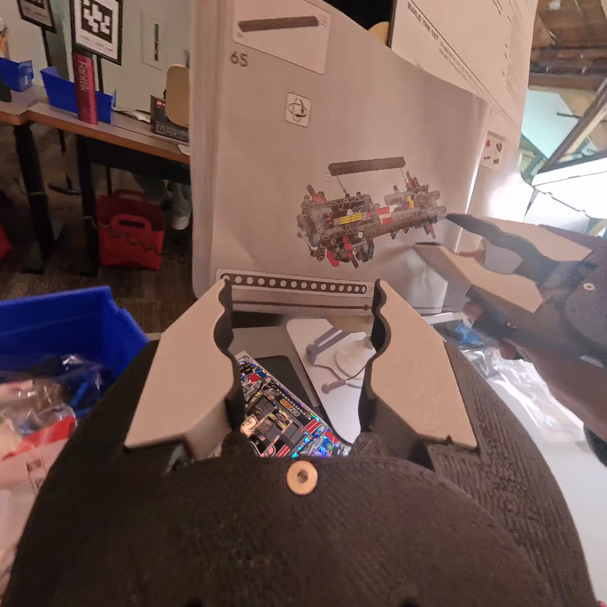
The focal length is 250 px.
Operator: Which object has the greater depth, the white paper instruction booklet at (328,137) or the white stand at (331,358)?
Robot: white stand
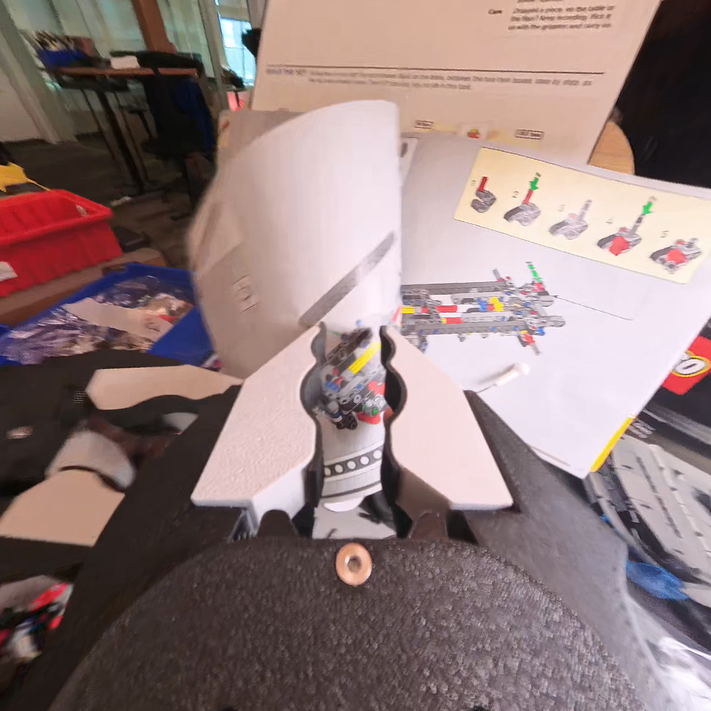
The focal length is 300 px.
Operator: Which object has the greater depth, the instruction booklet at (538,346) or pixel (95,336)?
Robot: pixel (95,336)
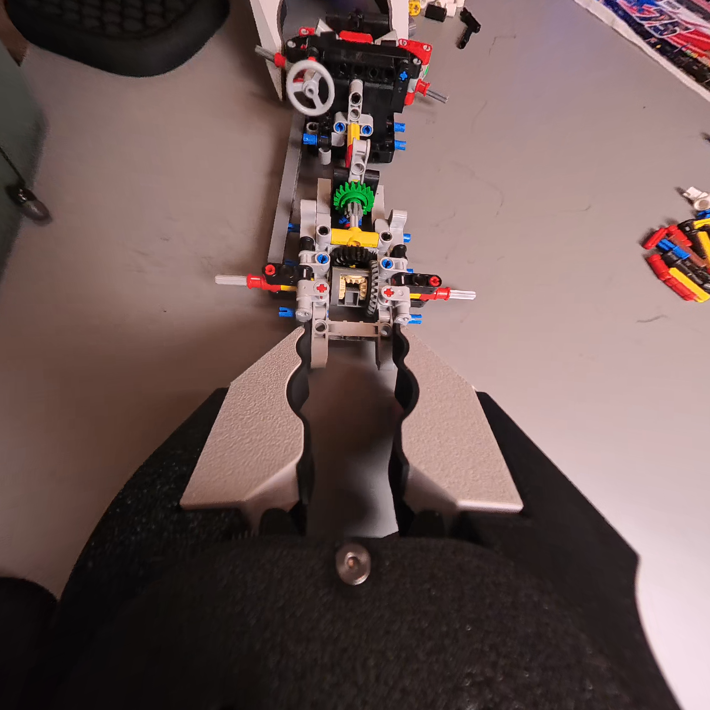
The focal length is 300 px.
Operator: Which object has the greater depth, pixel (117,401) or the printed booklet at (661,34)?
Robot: printed booklet at (661,34)
